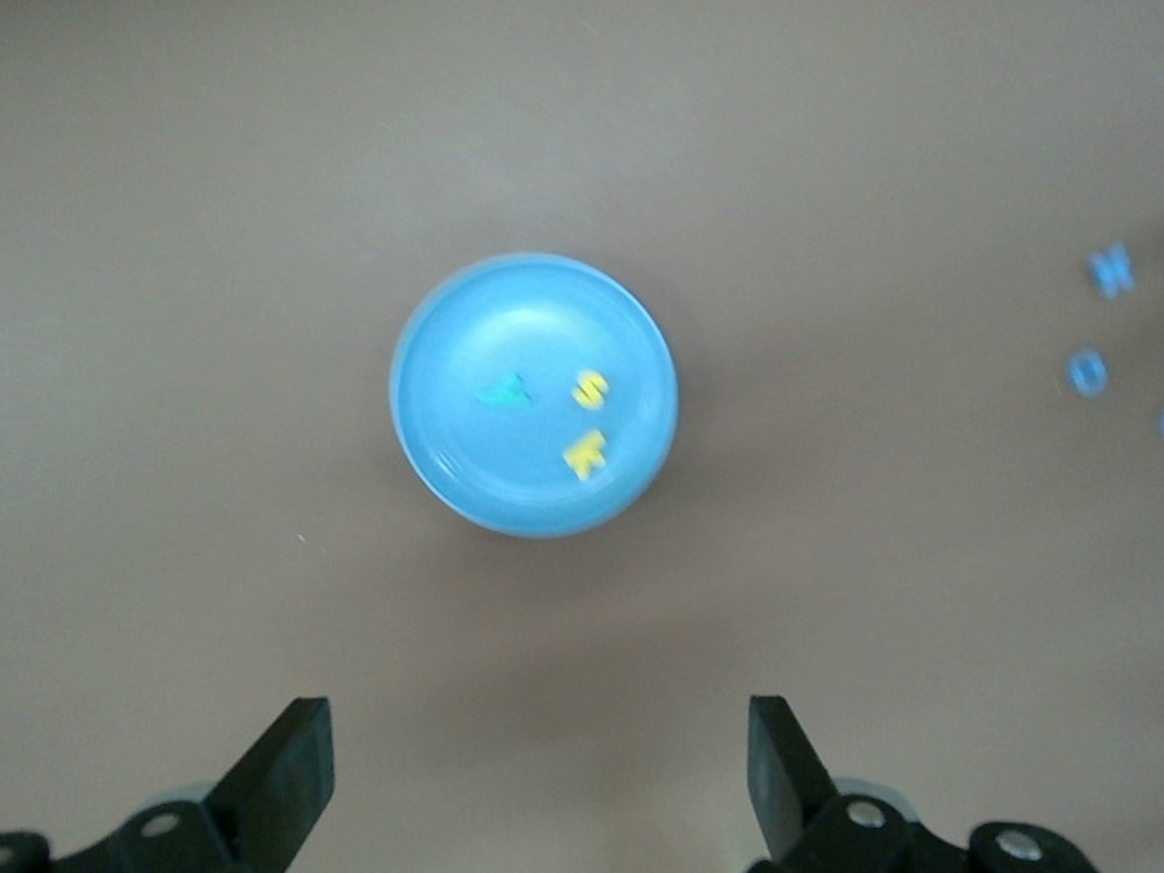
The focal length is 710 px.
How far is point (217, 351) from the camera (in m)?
0.502
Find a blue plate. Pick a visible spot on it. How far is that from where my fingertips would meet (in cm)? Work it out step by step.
Where the fingertips would meet: pixel (543, 711), depth ≈ 16.4 cm
Blue plate: pixel (535, 390), depth ≈ 51.1 cm
Forward = object depth − fingertip depth = 51.1 − 16.4 = 34.7 cm
Right of the fingertips ≈ -2.7 cm
Down from the fingertips ≈ -10.2 cm
Total distance = √(forward² + right² + down²) = √(34.7² + (-2.7)² + (-10.2)²) = 36.3 cm
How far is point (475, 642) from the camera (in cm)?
56.0
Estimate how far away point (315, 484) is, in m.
0.526
